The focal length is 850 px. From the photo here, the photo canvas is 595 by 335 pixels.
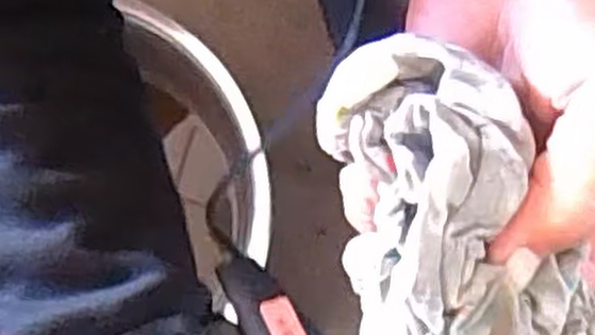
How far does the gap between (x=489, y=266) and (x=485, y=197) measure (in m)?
0.021

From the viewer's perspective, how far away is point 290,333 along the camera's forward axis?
1.038 ft

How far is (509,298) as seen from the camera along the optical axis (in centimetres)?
22.5

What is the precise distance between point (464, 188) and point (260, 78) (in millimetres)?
634

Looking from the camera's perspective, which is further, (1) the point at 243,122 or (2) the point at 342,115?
(1) the point at 243,122

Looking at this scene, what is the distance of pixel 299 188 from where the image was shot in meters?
0.799

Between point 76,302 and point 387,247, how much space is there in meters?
0.115

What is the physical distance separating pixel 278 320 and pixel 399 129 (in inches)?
4.60

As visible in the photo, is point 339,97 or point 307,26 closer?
point 339,97

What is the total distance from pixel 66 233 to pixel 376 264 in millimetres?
115

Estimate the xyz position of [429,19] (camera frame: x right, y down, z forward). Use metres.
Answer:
(0.042, -0.047, 0.266)

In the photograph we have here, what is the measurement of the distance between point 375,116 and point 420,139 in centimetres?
1.5

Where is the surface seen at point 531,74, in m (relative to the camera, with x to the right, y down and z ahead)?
(0.065, -0.026, 0.233)

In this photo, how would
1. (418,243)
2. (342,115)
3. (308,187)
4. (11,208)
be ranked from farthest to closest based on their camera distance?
(308,187)
(11,208)
(342,115)
(418,243)

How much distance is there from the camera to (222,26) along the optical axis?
2.776 feet

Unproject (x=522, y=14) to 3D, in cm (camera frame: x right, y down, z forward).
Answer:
(6.3, -4.3, 23.7)

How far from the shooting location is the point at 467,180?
21.5 centimetres

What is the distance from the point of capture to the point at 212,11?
846 millimetres

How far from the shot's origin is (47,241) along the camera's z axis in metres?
0.298

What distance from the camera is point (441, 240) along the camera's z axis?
214mm

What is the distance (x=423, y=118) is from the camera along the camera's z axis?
226 mm

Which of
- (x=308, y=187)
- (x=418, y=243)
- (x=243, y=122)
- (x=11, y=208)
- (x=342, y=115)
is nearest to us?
(x=418, y=243)

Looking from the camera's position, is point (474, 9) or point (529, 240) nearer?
point (529, 240)
